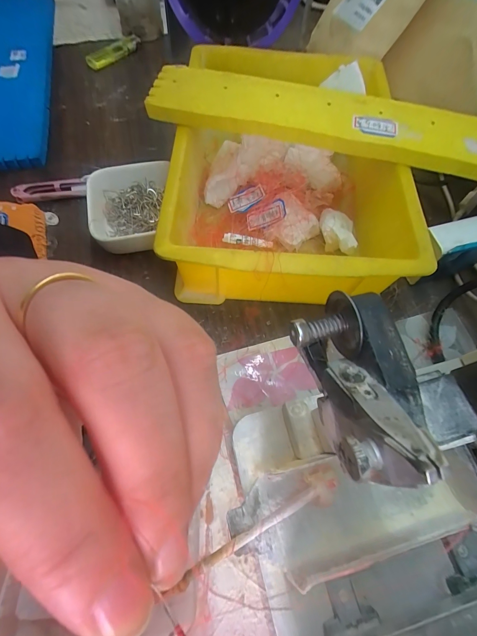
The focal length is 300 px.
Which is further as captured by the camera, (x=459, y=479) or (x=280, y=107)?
(x=280, y=107)

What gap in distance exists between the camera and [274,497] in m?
0.174

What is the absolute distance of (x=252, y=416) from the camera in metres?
0.197

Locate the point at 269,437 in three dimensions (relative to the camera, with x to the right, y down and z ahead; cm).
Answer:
(2.0, 7.6, 19.1)

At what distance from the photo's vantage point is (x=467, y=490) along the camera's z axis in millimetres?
163

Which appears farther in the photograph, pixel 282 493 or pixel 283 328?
pixel 283 328

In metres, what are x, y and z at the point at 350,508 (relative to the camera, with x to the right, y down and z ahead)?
(0.065, 0.110, 0.172)

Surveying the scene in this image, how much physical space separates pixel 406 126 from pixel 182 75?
18.1 centimetres

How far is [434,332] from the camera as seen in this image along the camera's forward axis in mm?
240

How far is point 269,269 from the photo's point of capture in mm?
186

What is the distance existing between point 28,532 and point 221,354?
0.191 m

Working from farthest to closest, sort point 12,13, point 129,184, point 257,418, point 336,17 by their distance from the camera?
point 12,13 → point 336,17 → point 129,184 → point 257,418

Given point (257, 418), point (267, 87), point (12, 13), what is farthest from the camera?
point (12, 13)

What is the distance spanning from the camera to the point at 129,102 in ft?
1.161

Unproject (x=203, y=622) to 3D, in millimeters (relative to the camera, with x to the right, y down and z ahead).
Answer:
(-19, 172, 168)

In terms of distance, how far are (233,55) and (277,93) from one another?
8.5 cm

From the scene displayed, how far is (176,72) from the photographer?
0.243 m

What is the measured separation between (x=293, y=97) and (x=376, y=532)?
0.304 m

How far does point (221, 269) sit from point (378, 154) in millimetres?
147

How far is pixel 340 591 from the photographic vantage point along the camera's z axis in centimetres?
15.7

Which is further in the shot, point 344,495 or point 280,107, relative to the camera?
point 280,107

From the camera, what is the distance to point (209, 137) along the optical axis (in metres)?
0.299

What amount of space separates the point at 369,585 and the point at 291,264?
7.31 inches
